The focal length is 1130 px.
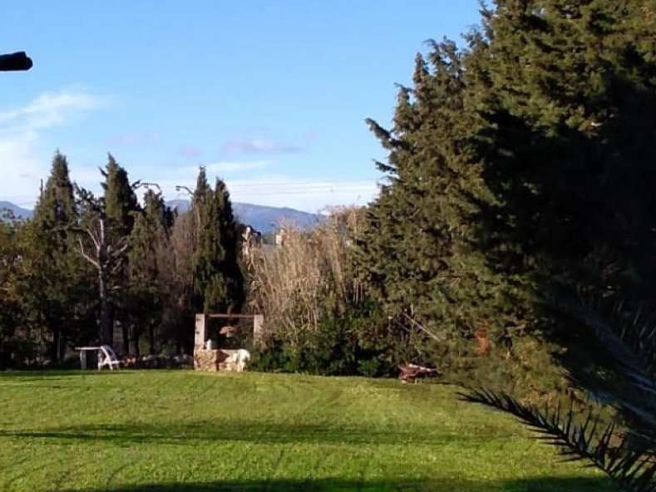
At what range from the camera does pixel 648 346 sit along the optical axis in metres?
4.86

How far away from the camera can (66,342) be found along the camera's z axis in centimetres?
4376

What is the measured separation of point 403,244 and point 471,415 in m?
8.77

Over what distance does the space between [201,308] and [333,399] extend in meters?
18.6

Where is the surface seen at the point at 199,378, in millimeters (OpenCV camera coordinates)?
(-3982, 4097, 34849)

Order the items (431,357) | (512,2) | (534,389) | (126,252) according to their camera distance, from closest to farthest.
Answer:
(534,389)
(512,2)
(431,357)
(126,252)

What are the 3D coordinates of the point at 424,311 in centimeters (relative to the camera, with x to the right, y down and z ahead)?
(246, 167, 2934)

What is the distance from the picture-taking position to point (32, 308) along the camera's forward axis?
38810 mm

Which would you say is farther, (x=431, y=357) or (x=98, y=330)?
(x=98, y=330)

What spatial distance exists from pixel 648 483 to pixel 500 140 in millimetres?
13182

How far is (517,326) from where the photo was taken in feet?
70.3

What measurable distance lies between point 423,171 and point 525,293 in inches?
495

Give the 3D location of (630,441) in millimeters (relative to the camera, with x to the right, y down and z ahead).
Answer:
(1258, 816, 4842)

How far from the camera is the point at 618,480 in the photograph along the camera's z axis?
4825 mm

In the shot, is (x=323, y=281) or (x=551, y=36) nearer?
(x=551, y=36)

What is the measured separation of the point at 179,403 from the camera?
25141 mm

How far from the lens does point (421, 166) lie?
30.3 m

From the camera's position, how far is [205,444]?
16795 mm

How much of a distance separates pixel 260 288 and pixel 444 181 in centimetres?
1544

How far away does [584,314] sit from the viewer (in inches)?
196

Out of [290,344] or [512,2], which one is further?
[290,344]

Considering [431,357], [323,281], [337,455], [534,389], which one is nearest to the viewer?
[337,455]

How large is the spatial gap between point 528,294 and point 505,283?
3068 millimetres
